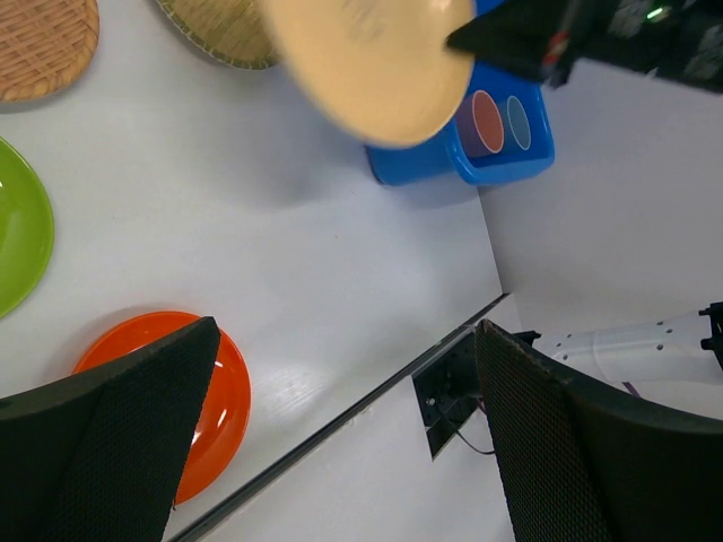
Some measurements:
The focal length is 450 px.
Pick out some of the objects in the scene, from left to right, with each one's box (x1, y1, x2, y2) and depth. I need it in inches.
- green plate: [0, 138, 54, 317]; 11.9 in
- wicker basket: [0, 0, 99, 102]; 12.5 in
- wicker basket: [158, 0, 277, 70]; 17.7 in
- blue plastic bin: [367, 62, 555, 186]; 20.2 in
- pink cup: [455, 90, 505, 158]; 23.7 in
- blue cup: [497, 96, 532, 154]; 27.0 in

